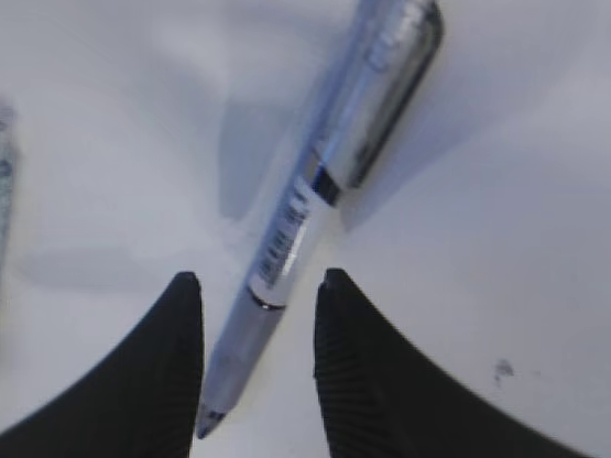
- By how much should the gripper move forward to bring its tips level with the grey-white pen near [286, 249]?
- 1 cm
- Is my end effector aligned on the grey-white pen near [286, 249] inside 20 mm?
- yes
